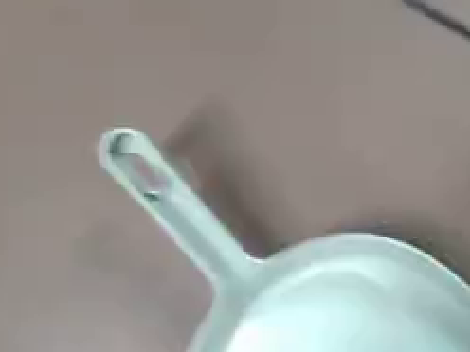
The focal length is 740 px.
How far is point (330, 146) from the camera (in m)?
0.541
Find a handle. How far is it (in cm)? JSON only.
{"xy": [129, 156], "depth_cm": 51.9}
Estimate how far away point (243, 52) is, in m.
0.549
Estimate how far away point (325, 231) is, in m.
0.538
